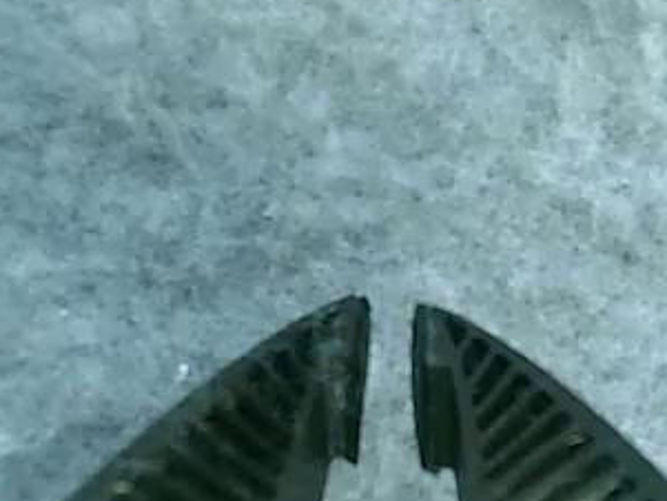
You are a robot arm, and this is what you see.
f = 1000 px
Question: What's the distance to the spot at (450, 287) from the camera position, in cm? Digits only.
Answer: 13.2

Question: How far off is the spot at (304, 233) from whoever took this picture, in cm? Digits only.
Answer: 13.0

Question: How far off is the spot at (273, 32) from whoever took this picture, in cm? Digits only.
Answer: 13.0

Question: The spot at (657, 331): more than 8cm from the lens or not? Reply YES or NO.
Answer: YES.

